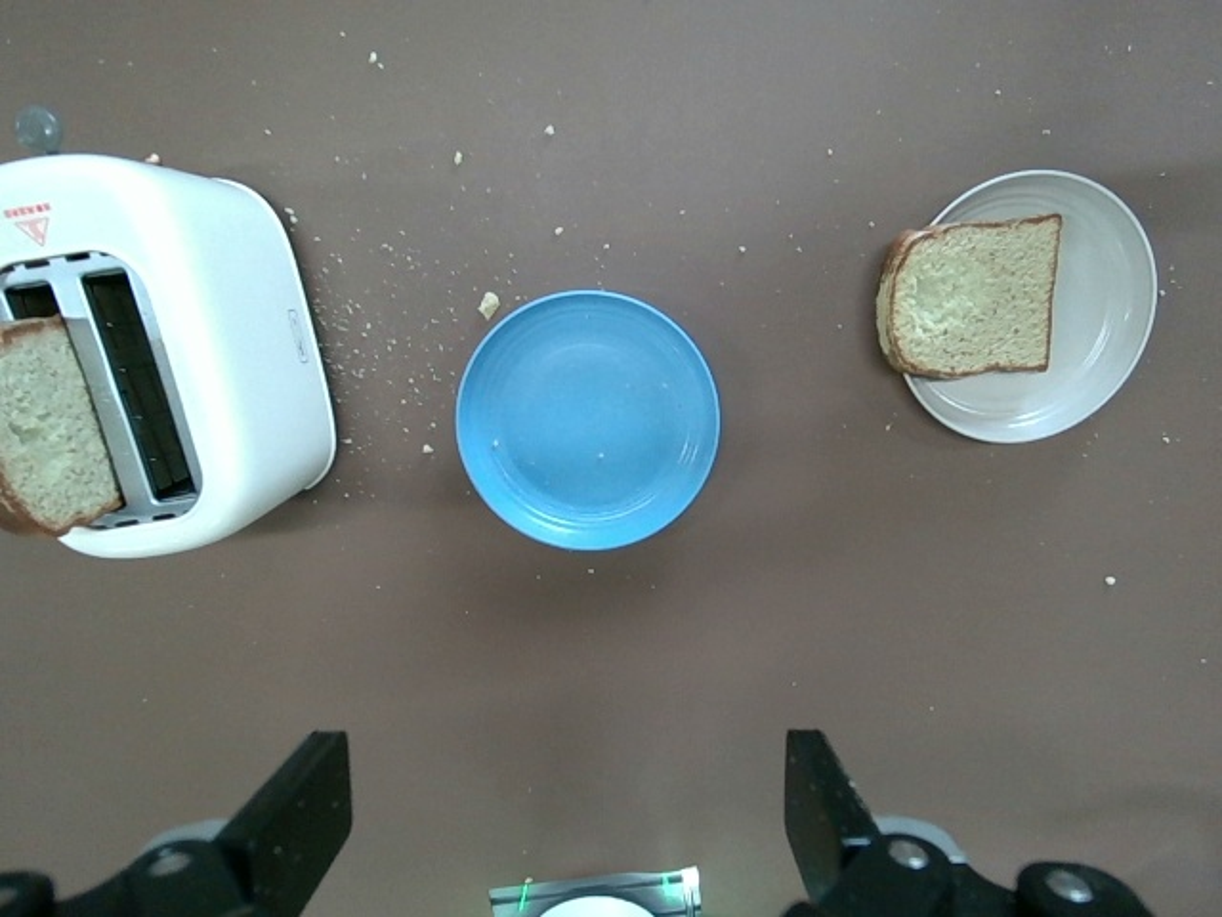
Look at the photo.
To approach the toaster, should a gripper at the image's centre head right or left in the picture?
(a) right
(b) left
b
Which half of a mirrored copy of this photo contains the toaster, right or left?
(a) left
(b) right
b
